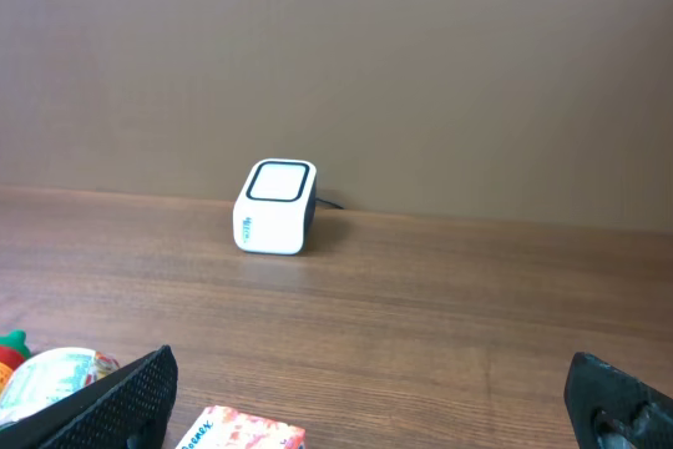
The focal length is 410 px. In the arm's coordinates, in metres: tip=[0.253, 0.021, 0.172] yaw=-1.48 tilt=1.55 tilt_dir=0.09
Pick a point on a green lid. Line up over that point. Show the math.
Green lid: at (14, 341)
Going straight down, the gripper lands: below the image
Gap right in the image ~ -0.272 m
Gap up in the image ~ 0.167 m
Image right, in the arm's axes = (cos(yaw), sin(yaw)) = (cos(-1.48), sin(-1.48)) = (0.091, -0.996)
Image up, in the arm's axes = (-sin(yaw), cos(yaw)) = (0.996, 0.091)
Move = gap right * image right + gap up * image up = -0.272 * (0.091, -0.996) + 0.167 * (0.996, 0.091) = (0.142, 0.286) m
New position = tip + move = (0.253, 0.021) + (0.142, 0.286) = (0.395, 0.307) m
Distance to move = sqrt(0.142**2 + 0.286**2) = 0.319 m
Lined up before moving (within 0.02 m)? 0.319 >= 0.02, so no
